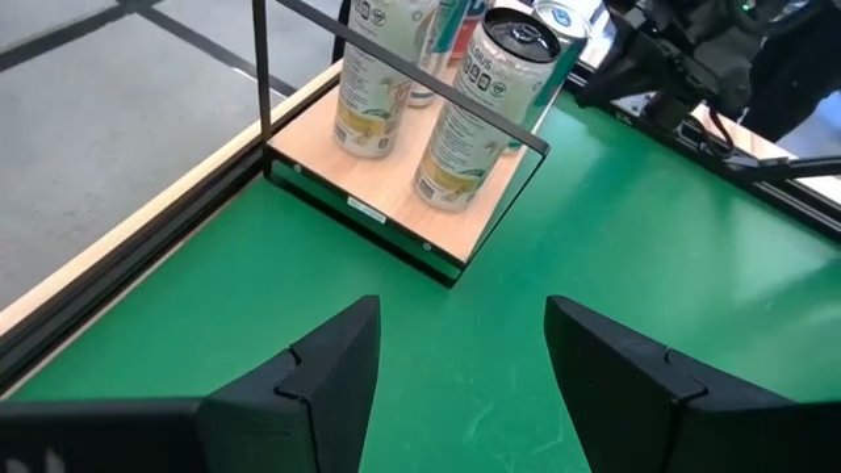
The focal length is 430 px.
How far in the gripper's pointing direction does the tall can near (x=451, y=21) lie beyond the fingertips, in millimeters?
=> Around 322 millimetres
